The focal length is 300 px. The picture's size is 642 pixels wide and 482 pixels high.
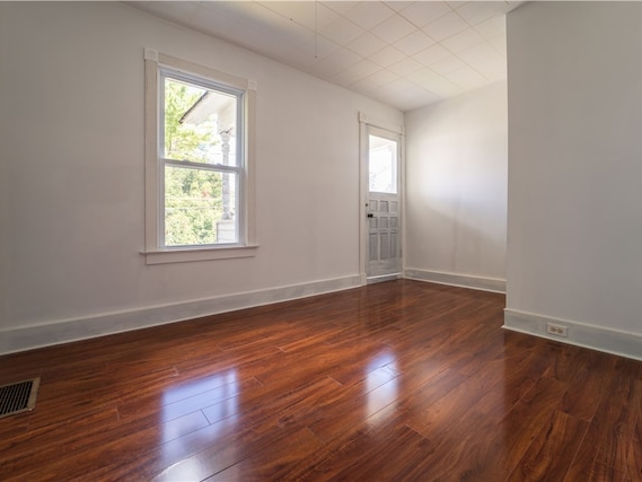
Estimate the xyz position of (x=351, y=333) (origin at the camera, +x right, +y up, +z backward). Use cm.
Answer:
(27, -82, -266)

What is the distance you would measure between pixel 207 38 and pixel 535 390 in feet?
13.3

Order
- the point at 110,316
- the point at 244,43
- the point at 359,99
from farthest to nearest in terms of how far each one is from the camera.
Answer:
1. the point at 359,99
2. the point at 244,43
3. the point at 110,316

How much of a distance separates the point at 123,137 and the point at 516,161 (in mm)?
3514

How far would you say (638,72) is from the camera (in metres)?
2.12

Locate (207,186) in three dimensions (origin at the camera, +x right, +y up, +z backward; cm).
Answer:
(-120, 57, -319)

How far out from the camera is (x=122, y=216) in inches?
106

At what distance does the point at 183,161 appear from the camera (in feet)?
9.89

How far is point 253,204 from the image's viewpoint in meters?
3.45

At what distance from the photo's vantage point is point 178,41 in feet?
9.68

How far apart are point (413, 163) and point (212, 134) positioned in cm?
343

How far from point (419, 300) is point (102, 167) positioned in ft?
11.7

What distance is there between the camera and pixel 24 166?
2.28 meters

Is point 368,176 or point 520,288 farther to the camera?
point 368,176

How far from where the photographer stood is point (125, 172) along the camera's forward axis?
2688mm

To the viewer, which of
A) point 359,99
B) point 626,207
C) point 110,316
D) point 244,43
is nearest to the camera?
point 626,207

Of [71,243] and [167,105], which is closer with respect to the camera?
[71,243]

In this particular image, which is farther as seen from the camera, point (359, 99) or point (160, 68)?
point (359, 99)

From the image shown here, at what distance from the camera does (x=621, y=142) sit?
7.19ft

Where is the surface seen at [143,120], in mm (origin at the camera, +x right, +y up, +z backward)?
(-1619, 1105, -2768)

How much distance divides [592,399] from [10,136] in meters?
4.16

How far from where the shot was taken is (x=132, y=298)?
275 centimetres

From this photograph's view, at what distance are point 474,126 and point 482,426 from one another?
4.23 metres
